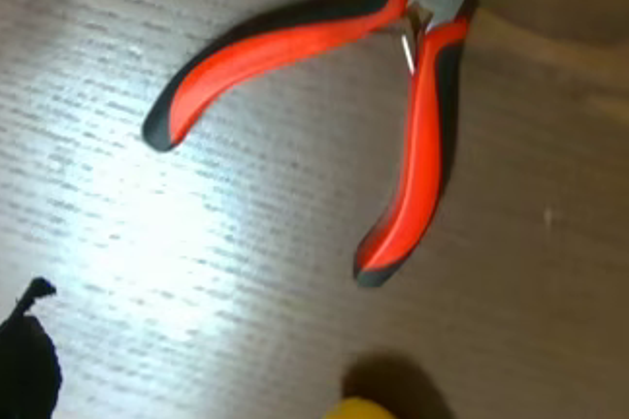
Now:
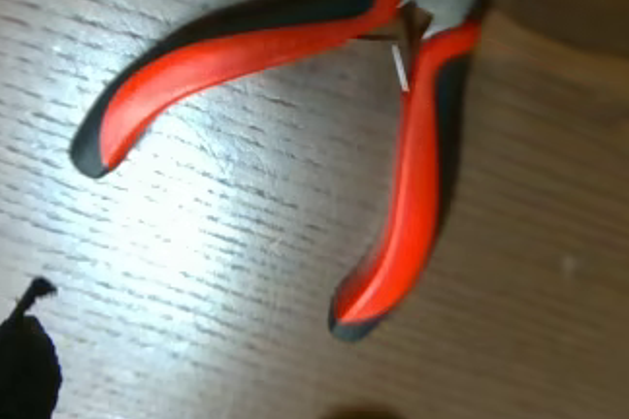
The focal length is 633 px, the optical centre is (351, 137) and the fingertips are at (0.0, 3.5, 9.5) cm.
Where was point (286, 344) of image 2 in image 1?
[315, 299]
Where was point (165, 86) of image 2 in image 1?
[222, 73]
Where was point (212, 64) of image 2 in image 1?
[259, 55]
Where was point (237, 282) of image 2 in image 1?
[275, 244]
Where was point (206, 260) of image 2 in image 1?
[248, 226]
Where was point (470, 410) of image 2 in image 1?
[473, 353]
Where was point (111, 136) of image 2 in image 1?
[178, 116]
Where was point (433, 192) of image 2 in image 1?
[436, 159]
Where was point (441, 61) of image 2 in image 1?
[440, 48]
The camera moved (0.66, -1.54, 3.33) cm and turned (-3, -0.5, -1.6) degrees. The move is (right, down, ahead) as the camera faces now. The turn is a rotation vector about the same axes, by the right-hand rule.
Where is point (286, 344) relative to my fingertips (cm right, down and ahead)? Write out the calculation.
In image 1: (315, 299)
Lens distortion: small
With the camera's turn undone = (315, 299) rotated by (3, 0.5, 1.6) degrees = (317, 263)
Shift in y = 263 − 344 = -81 px
Pixels from centre = 263 − 137 = 126 px
Depth = (focal length × move down − pixels from centre × move ahead) ÷ shift = (633 × (-1.54) − 126 × 3.33) ÷ (-81) = (-974.82 − 419.58) ÷ (-81) = -1394.4 ÷ (-81) = 17.2 cm
Right of the camera = (x − centre x) × depth ÷ focal length = (286 − 351) × 17.2 ÷ 633 = -1.8 cm
Down from the camera = (y − centre y) × depth ÷ focal length = (344 − 137) × 17.2 ÷ 633 = 5.6 cm
Offset = (right, down, depth) − fingertips = (-1.8, 5.6, 17.2) − (0.0, 3.5, 9.5) = (-1.8, 2.1, 7.7) cm
Between the fingers? no
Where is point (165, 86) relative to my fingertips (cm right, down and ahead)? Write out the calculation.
In image 1: (222, 73)
Lens distortion: small
With the camera's turn undone = (222, 73) rotated by (3, 0.5, 1.6) degrees = (229, 36)
Shift in x = 229 − 165 = 64 px
Pixels from centre = 229 − 351 = -122 px
Depth = (focal length × move right − pixels from centre × move ahead) ÷ shift = (633 × 0.66 − (-122) × 3.33) ÷ 64 = (417.78 − (-406.26)) ÷ 64 = 824.04 ÷ 64 = 12.9 cm
Right of the camera = (x − centre x) × depth ÷ focal length = (165 − 351) × 12.9 ÷ 633 = -3.8 cm
Down from the camera = (y − centre y) × depth ÷ focal length = (86 − 137) × 12.9 ÷ 633 = -1.0 cm
Offset = (right, down, depth) − fingertips = (-3.8, -1.0, 12.9) − (0.0, 3.5, 9.5) = (-3.8, -4.5, 3.4) cm
Between the fingers? no
